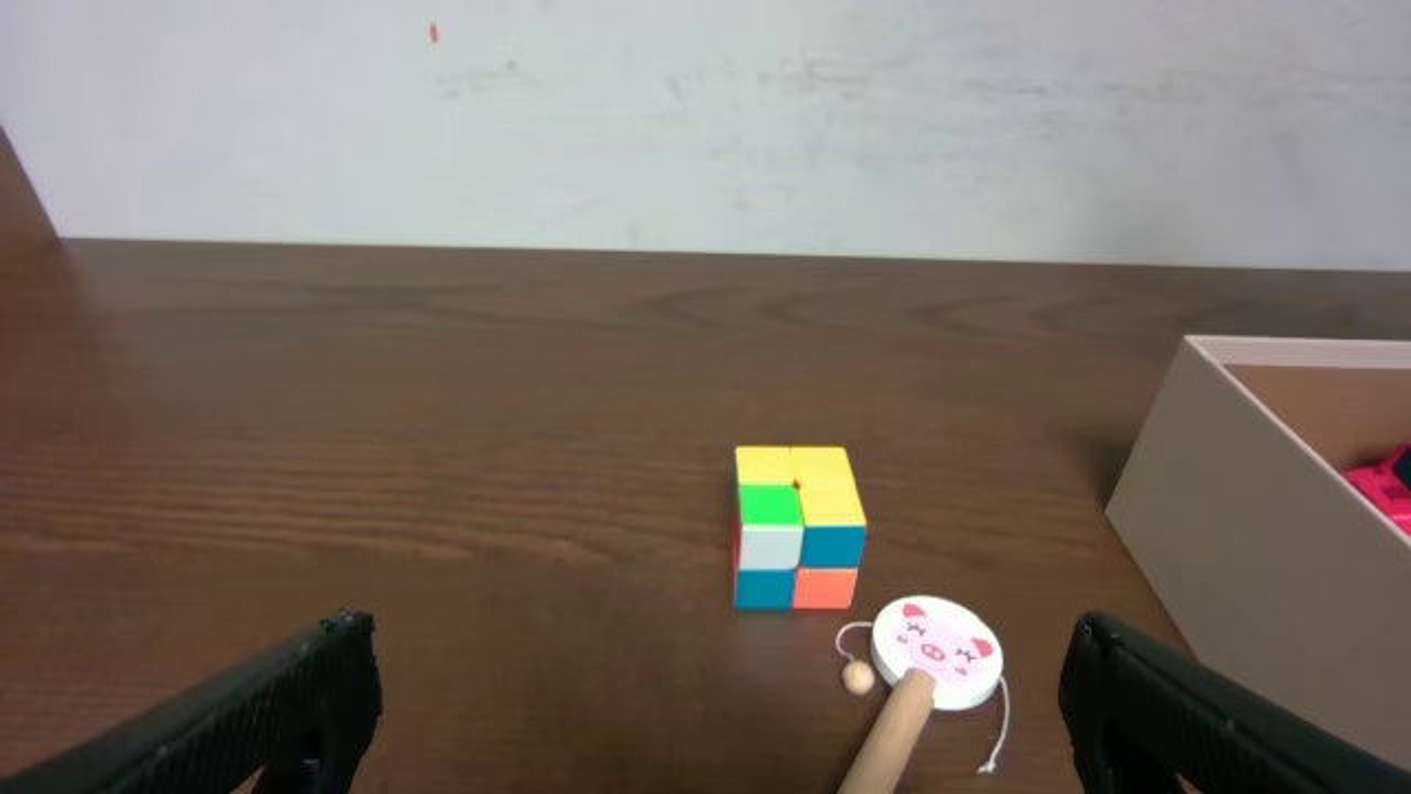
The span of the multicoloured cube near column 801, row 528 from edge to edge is 5.0 cm.
